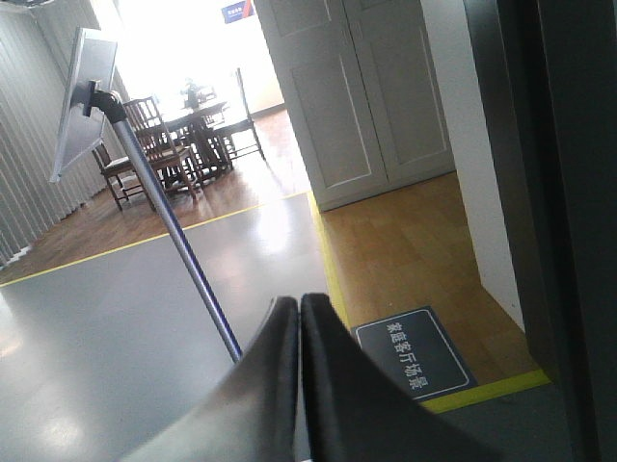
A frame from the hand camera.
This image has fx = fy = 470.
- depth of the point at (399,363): 59 in
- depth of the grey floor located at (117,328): 94 in
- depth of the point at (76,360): 88 in
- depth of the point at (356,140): 110 in
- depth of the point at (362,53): 103 in
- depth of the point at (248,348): 4 in
